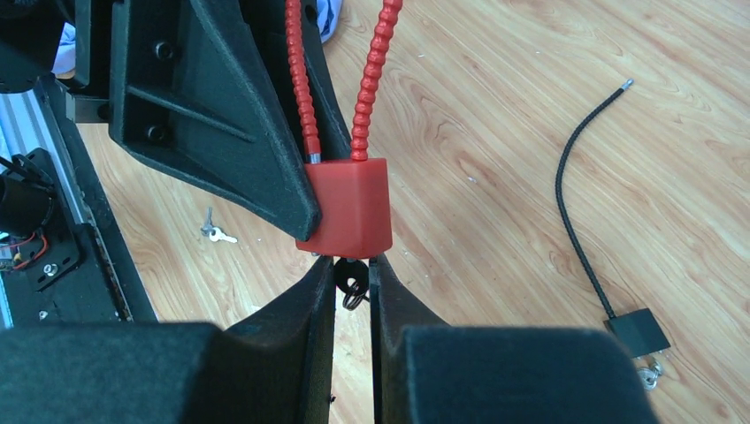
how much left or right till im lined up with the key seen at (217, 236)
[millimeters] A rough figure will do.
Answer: left: 166 mm
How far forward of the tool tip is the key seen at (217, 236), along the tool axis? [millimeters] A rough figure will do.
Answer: 167 mm
